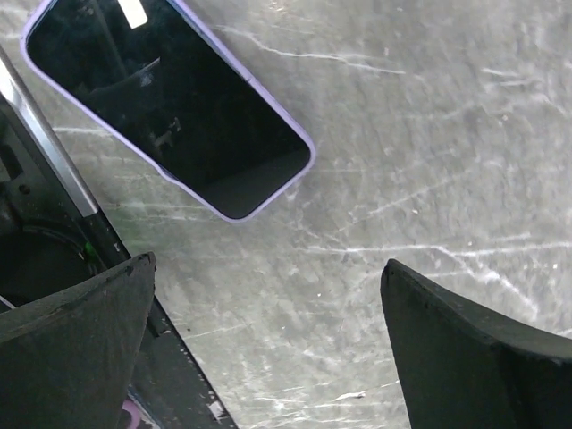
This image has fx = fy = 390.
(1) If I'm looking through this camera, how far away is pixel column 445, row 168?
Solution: About 265 millimetres
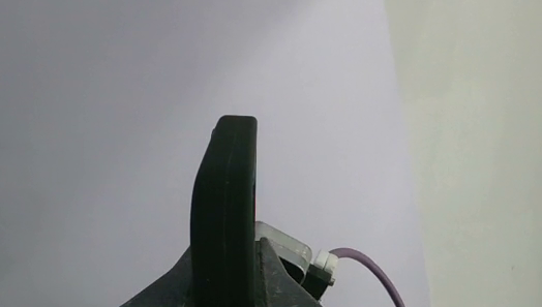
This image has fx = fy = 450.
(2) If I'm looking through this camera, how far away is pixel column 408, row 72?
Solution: About 915 millimetres
